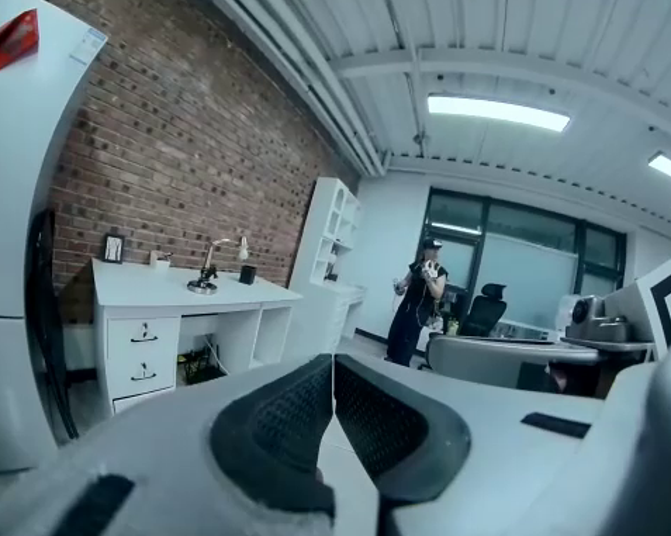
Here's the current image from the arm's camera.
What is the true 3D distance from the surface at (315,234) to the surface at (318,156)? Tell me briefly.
I'd say 0.93m.

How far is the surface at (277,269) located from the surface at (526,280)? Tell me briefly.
Roughly 3.56m.

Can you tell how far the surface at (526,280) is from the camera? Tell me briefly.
The depth is 2.64m.

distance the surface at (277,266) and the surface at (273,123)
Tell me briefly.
It comes to 1.37m.

